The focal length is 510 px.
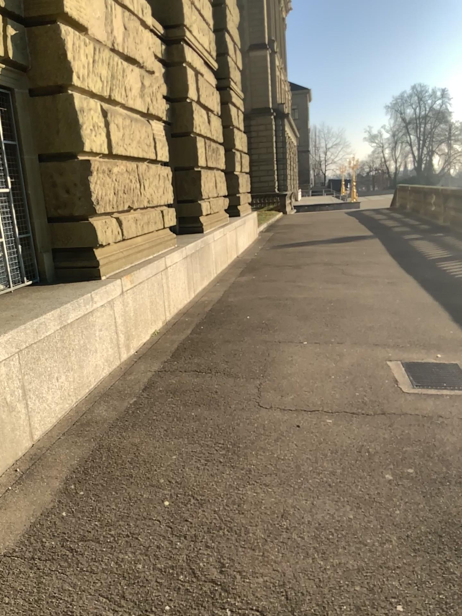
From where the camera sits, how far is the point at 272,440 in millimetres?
2971

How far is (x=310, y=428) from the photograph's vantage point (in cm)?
310

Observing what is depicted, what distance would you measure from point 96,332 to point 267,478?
181 centimetres

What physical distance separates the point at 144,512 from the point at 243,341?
247 cm

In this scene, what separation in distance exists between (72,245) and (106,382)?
4.22 feet

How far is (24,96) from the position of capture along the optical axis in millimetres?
4043

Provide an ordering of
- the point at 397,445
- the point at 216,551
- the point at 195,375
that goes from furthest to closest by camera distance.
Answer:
the point at 195,375 > the point at 397,445 > the point at 216,551

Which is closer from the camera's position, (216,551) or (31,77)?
(216,551)

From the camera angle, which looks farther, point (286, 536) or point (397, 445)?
point (397, 445)

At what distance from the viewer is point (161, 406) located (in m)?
3.46

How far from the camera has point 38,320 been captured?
3.16 m

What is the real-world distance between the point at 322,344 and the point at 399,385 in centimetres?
102

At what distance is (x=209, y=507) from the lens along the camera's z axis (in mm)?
2373

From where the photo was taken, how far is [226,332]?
16.3 ft

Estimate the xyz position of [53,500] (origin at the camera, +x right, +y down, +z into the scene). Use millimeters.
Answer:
(-860, 968, 2467)

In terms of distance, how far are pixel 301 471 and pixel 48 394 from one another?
5.29ft

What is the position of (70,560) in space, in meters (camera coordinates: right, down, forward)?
(-0.65, 1.06, 2.07)

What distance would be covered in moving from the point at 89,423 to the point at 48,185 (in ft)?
6.89

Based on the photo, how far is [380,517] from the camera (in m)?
2.29

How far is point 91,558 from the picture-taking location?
2078 mm

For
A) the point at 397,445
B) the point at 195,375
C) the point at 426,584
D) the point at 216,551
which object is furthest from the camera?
the point at 195,375

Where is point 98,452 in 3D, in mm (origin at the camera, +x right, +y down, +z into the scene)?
(-749, 862, 2895)

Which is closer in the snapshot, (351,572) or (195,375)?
(351,572)
